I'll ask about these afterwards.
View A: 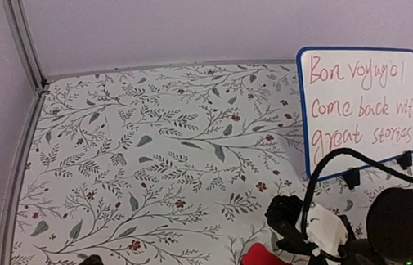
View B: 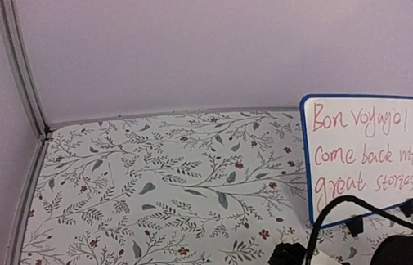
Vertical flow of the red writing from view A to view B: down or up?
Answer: down
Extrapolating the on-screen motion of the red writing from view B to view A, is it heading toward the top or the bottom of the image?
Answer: the top
